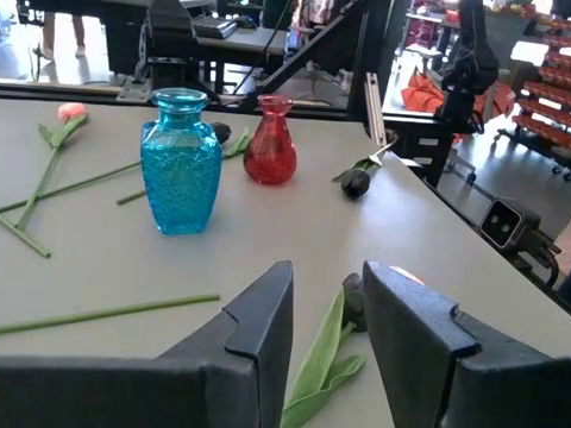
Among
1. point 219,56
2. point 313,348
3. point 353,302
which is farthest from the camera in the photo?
point 219,56

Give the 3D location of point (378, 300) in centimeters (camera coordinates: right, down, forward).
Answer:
(2.2, 2.1, 9.2)

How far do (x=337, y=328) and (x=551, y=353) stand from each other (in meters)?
0.178

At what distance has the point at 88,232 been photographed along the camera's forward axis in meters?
0.359

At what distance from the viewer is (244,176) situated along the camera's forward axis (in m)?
0.503

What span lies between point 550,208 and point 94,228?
3.279m

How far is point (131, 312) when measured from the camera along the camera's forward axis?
28.2 cm

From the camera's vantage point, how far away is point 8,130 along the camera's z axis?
0.538m

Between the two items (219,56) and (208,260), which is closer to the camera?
(208,260)

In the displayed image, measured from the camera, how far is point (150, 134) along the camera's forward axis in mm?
332

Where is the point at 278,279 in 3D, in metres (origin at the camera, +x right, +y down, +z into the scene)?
(-0.001, 0.015, 0.090)

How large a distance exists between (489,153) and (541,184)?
0.657m

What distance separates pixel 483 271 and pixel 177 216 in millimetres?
302

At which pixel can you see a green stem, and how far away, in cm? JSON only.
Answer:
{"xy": [321, 358], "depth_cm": 24.4}

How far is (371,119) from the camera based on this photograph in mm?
698

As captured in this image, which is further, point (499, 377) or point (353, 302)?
point (353, 302)

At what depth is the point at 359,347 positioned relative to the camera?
0.909ft

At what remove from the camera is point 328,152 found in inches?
24.52
